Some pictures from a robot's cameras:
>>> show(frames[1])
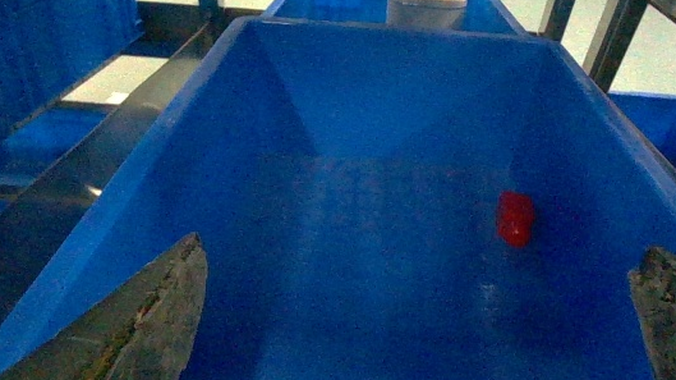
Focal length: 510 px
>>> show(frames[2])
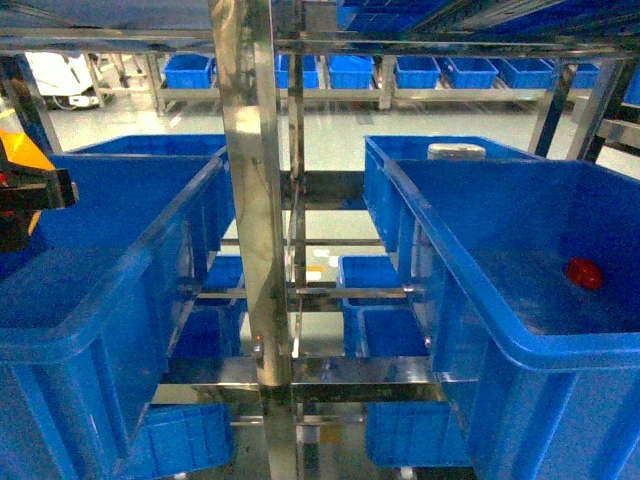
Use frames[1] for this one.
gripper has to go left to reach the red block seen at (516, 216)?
No
